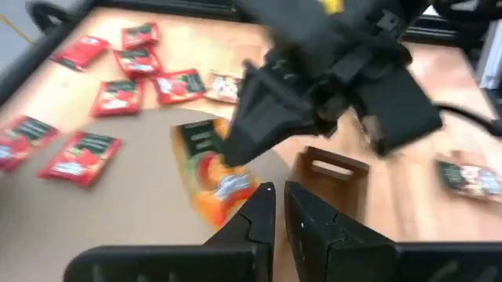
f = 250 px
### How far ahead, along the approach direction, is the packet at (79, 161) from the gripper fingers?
Something like 183 millimeters.

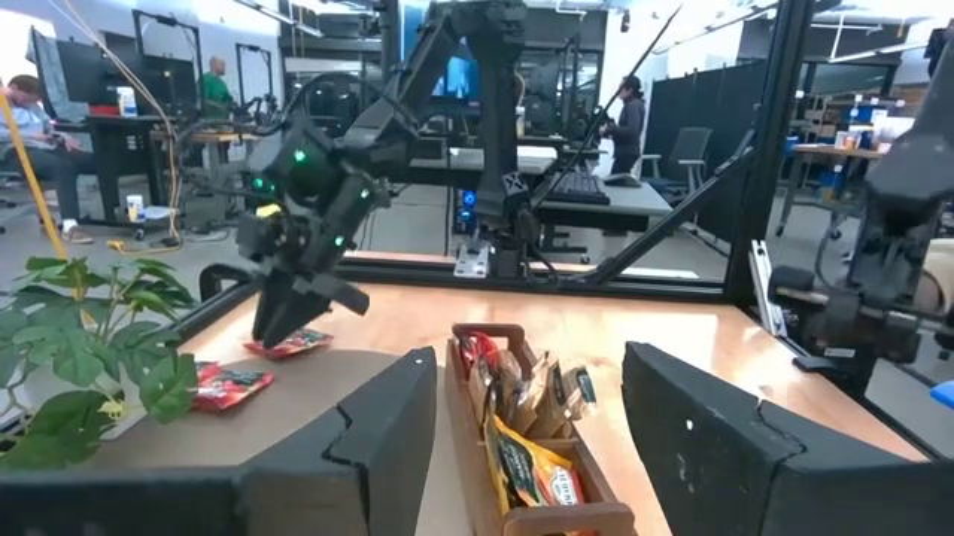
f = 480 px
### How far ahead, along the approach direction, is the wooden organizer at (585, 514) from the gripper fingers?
Something like 96 millimeters.

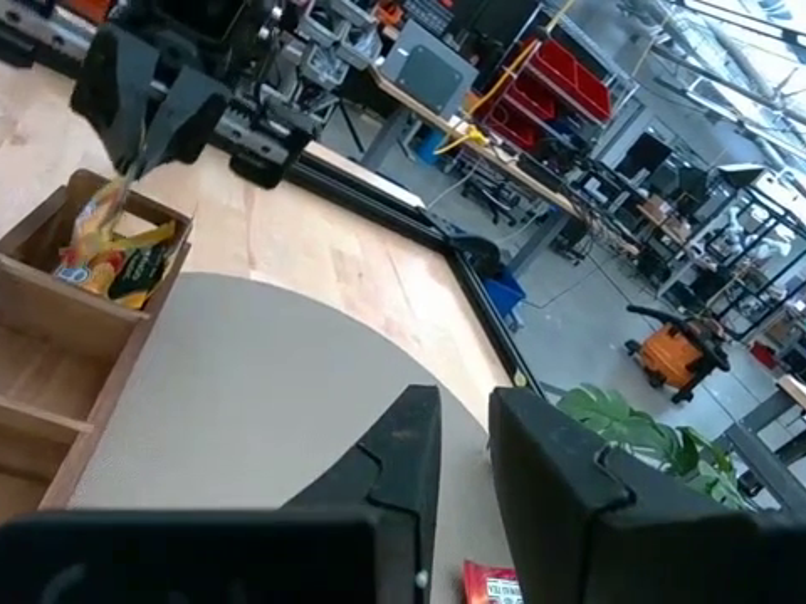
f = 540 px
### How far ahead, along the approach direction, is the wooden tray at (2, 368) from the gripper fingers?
Something like 135 millimeters.

